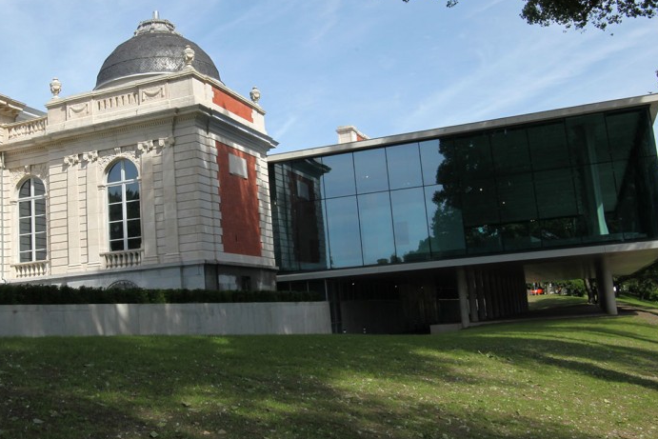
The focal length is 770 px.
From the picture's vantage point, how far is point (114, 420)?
27.7 ft

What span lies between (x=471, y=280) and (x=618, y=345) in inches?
788

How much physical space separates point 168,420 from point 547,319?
35.5 meters

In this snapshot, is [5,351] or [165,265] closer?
[5,351]

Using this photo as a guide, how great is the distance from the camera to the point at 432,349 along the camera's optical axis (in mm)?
19098

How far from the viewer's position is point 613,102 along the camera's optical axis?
36.5 m

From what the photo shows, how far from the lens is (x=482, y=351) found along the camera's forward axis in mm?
19059

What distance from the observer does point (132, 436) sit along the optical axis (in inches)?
310

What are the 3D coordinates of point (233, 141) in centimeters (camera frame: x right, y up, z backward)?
(-423, 347, -3375)

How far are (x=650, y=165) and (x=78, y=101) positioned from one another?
25.8 m

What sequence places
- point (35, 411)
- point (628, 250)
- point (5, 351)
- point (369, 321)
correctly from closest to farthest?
point (35, 411)
point (5, 351)
point (628, 250)
point (369, 321)

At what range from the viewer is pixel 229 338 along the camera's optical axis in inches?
758

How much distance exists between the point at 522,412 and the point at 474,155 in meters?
28.2

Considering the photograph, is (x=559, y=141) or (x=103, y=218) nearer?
(x=103, y=218)

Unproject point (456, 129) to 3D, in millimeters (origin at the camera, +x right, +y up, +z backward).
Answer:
(6306, 4491, -38720)

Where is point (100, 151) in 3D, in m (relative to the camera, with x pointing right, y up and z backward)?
(-9.70, 2.86, -31.88)

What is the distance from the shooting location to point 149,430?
8.18 meters

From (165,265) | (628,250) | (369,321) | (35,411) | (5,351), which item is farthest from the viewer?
(369,321)

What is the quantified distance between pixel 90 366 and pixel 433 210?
2908cm

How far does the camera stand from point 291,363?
14.6m

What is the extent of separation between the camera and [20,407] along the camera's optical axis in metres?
8.49

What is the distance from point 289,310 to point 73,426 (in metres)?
23.1
